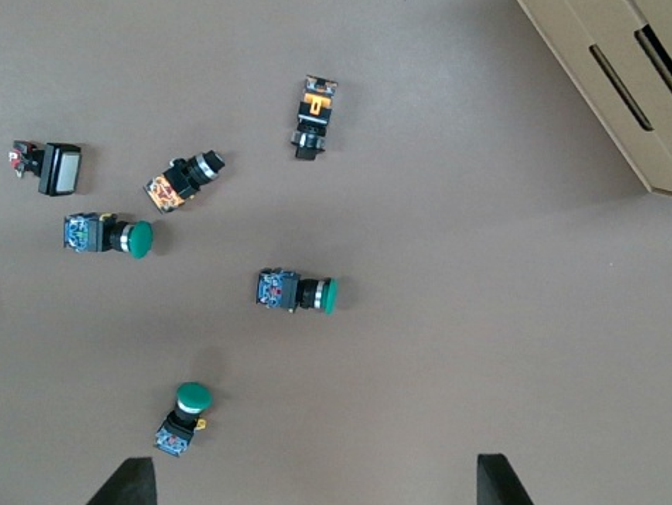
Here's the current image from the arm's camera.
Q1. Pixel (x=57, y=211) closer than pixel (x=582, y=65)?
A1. Nope

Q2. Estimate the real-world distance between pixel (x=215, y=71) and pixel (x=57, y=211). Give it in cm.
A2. Approx. 22.0 cm

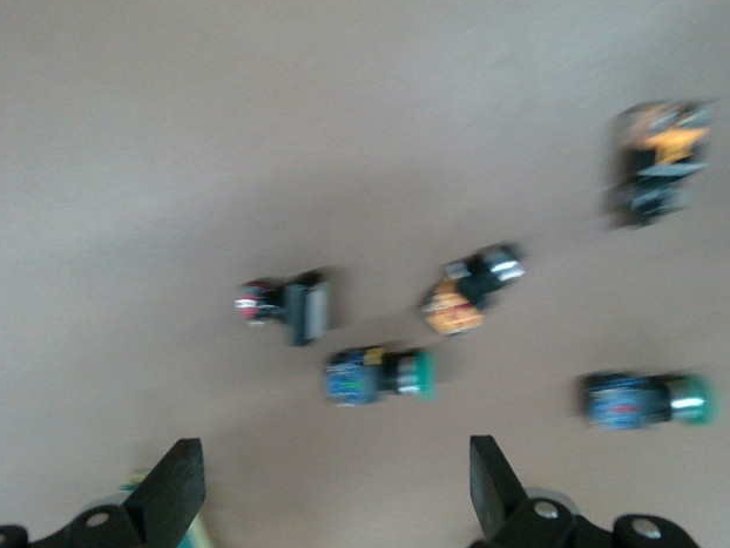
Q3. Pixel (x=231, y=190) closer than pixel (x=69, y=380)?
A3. Yep

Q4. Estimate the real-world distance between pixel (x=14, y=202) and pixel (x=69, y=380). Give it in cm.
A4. Approx. 15.9 cm

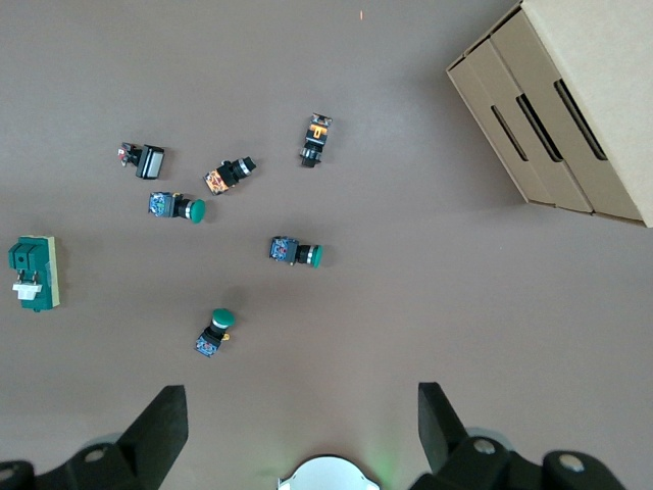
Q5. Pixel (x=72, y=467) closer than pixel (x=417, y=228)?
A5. Yep

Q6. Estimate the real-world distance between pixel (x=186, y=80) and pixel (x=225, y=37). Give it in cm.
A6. Approx. 8.7 cm

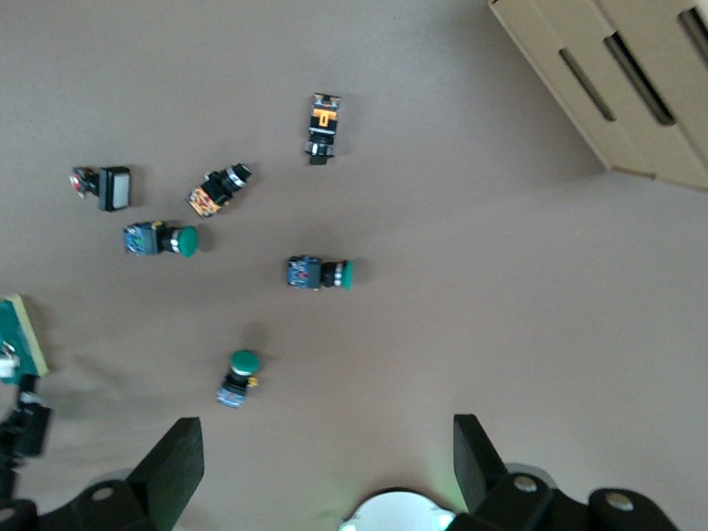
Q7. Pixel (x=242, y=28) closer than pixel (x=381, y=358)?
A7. Yep

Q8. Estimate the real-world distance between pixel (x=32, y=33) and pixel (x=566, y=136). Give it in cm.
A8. Approx. 60.4 cm

